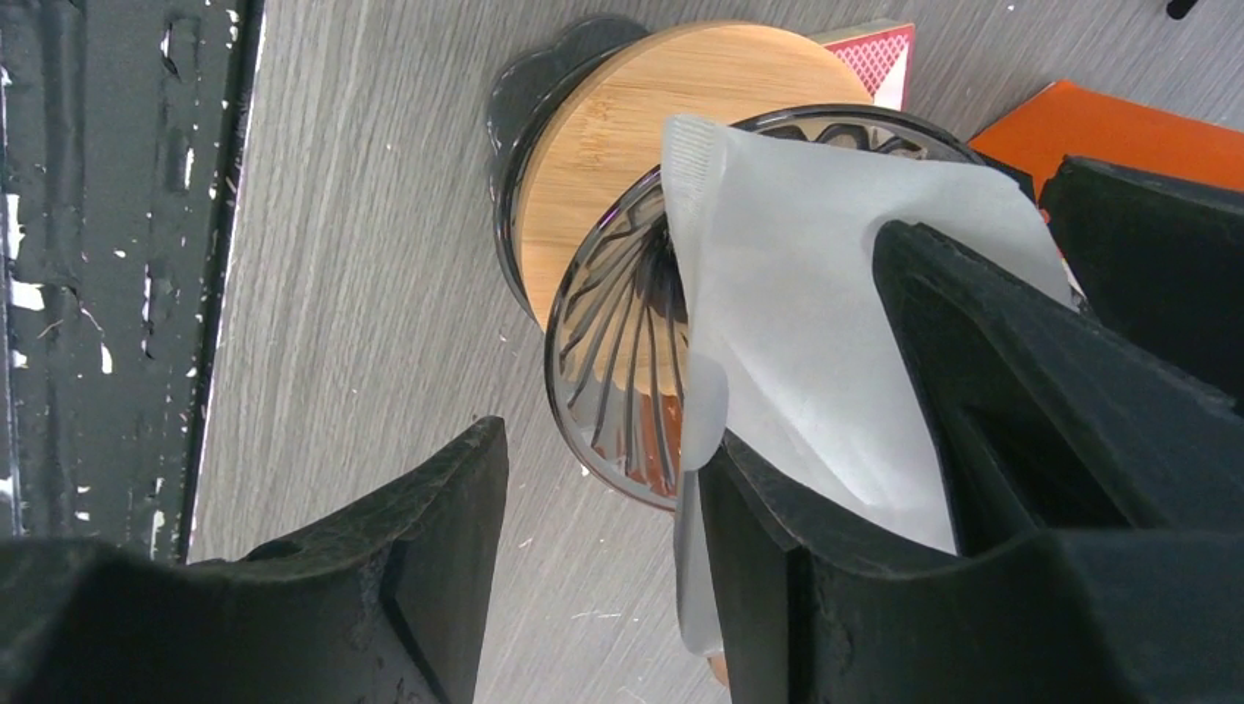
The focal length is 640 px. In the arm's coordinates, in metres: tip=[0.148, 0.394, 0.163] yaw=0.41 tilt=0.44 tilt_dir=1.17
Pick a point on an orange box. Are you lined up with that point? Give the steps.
Orange box: at (1073, 123)
Where the gripper would land: (591, 416)
Error right in the image ≈ 0.264 m
Error up in the image ≈ 0.030 m
Image right, in the arm's axes = (cos(yaw), sin(yaw)) = (cos(0.41), sin(0.41)) = (0.917, 0.399)
Image up, in the arm's axes = (-sin(yaw), cos(yaw)) = (-0.399, 0.917)
Move = error right * image right + error up * image up = 0.264 * (0.917, 0.399) + 0.030 * (-0.399, 0.917) = (0.230, 0.133) m
Goal = tip + move = (0.148, 0.394) + (0.230, 0.133) = (0.378, 0.527) m
Distance to move = sqrt(0.230^2 + 0.133^2) = 0.266 m
Lined up (within 0.02 m)? 0.266 >= 0.02, so no
